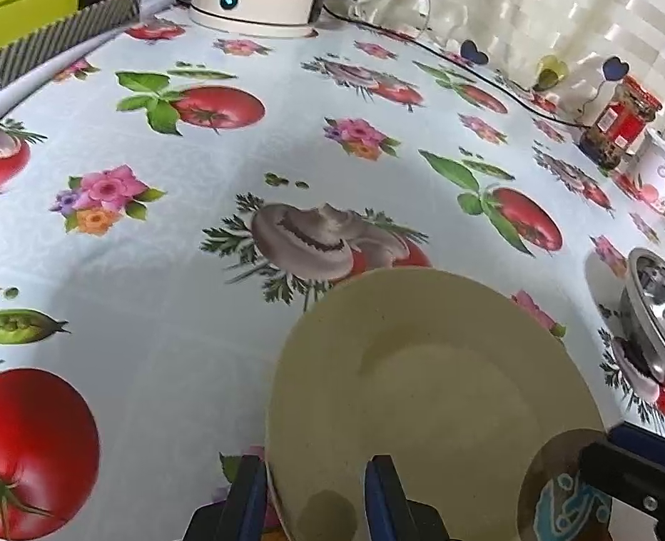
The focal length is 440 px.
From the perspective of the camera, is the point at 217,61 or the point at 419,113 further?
the point at 419,113

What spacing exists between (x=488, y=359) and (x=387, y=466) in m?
0.088

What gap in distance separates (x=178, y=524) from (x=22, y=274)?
13.1cm

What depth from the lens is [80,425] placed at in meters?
0.132

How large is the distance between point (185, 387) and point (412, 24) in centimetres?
60.6

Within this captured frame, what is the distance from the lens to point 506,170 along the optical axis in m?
0.365

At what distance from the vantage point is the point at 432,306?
0.174 meters

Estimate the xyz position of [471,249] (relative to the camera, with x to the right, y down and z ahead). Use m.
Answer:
(0.086, -0.015, 0.264)

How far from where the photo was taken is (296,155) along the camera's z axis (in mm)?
274

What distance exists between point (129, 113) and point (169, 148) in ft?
0.178

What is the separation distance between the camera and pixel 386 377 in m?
0.155

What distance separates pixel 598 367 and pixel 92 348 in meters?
0.279

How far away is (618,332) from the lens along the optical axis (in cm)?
27.1

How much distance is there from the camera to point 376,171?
0.945 ft

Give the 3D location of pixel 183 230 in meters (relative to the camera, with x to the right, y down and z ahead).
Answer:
(-0.072, -0.021, 0.206)

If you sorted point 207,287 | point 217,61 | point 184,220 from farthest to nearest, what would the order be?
point 217,61 → point 184,220 → point 207,287

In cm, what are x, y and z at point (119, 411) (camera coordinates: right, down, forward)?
(-7.8, 4.9, 14.1)

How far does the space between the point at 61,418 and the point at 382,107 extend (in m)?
0.334

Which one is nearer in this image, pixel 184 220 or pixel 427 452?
pixel 427 452

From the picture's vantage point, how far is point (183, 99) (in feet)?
0.946

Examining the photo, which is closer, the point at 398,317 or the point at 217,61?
the point at 398,317

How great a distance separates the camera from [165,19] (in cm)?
40.4

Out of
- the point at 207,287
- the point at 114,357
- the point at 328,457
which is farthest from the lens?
the point at 207,287
